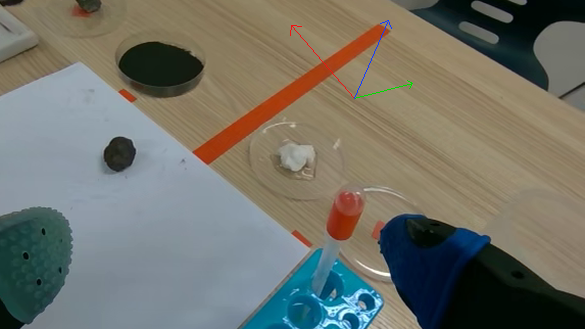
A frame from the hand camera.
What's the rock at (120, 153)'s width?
The real-world width of the rock at (120, 153) is close to 1.0 in.

